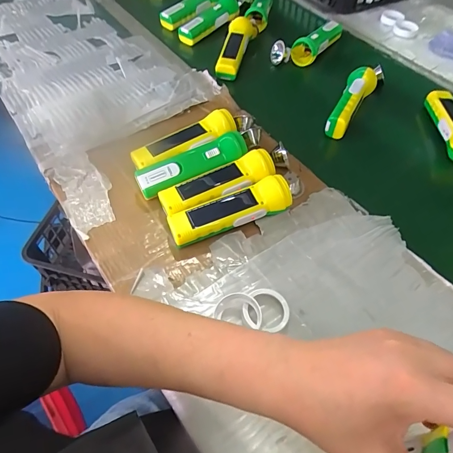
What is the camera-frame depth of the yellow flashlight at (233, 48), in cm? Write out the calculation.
Edge pixels: (244, 17), (223, 80)
Actual size parallel to the image plane ≈ 13.5 cm
Apparent size = √((244 − 223)² + (80 − 17)²) = 66 px
Focal length ≈ 340 px
Depth = focal length × actual size / apparent size = 340 × 13.5 / 66 = 69.5 cm
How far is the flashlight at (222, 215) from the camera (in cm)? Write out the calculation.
Edge pixels: (171, 232), (290, 188)
Actual size parallel to the image plane ≈ 16.8 cm
Apparent size = √((290 − 171)² + (232 − 188)²) = 127 px
Depth = focal length × actual size / apparent size = 340 × 16.8 / 127 = 45.0 cm
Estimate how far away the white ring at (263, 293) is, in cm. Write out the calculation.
Edge pixels: (242, 310), (289, 310)
Actual size parallel to the image plane ≈ 5.4 cm
Apparent size = 289 − 242 = 47 px
Depth = focal length × actual size / apparent size = 340 × 5.4 / 47 = 39.1 cm
